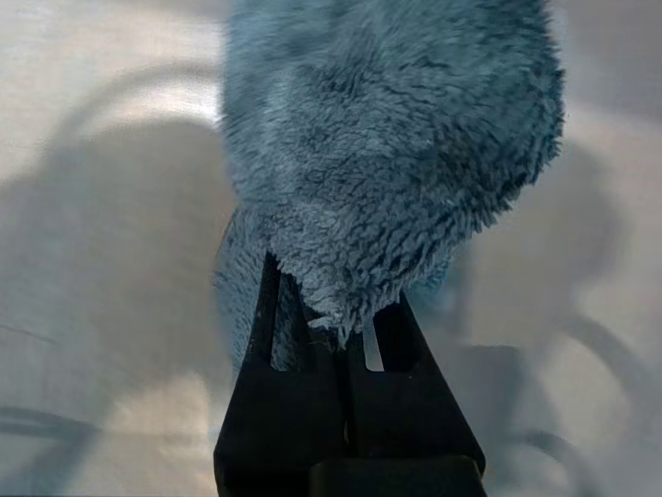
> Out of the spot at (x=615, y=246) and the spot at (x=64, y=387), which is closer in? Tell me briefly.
The spot at (x=615, y=246) is nearer the lens.
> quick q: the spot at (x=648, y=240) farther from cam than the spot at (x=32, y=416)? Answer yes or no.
no
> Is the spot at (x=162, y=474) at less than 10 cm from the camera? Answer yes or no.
no
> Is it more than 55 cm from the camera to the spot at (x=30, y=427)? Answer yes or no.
no
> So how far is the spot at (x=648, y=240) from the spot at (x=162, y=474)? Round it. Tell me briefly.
It comes to 23 cm.
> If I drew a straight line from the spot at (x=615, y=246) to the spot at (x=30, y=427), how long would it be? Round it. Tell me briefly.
Estimated: 27 cm.
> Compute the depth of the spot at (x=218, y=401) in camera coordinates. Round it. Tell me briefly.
Close to 22 cm.
